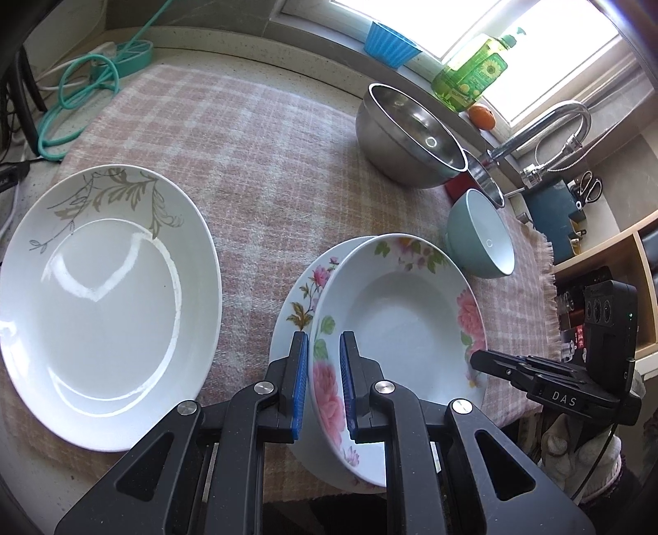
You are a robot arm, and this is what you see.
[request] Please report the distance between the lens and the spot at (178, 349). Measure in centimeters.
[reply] 13.0 centimeters
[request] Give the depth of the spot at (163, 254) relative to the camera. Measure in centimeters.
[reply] 14.4 centimeters
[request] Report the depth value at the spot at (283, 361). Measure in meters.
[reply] 0.099 meters
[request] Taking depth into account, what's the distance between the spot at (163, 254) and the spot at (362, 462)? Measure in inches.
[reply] 7.2 inches
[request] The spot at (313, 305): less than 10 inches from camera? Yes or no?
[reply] Yes
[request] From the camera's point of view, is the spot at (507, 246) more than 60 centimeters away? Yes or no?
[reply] No
